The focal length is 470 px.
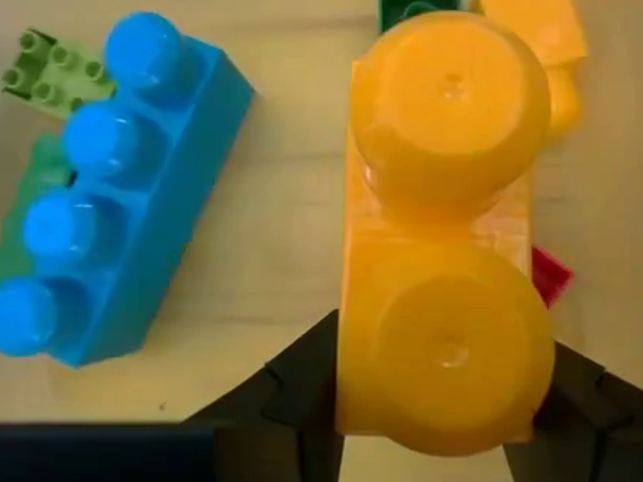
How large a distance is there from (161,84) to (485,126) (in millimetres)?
130

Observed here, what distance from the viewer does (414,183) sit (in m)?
0.07

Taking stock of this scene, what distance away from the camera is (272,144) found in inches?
8.32

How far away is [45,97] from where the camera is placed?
0.686 feet

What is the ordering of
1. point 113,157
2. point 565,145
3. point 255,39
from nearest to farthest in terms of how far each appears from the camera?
1. point 113,157
2. point 565,145
3. point 255,39

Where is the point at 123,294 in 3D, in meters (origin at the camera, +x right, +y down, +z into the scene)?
(-0.073, 0.020, 0.185)

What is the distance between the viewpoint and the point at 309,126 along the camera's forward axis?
20.8 cm

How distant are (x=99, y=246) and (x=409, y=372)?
13.4cm

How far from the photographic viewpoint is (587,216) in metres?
0.18

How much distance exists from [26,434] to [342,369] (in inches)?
1.79

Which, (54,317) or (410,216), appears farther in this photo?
(54,317)

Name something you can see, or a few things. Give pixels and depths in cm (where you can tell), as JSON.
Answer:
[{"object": "blue brick", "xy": [102, 248], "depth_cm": 16.8}, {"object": "yellow-orange brick", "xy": [446, 235]}]

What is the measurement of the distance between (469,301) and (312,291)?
0.468ft

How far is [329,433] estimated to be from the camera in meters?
0.08

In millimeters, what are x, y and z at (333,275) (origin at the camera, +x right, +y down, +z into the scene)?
(6, 15, 202)

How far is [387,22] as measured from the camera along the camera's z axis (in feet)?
0.60

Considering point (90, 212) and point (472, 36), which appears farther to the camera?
point (90, 212)

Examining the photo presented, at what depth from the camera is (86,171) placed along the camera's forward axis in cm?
16.3
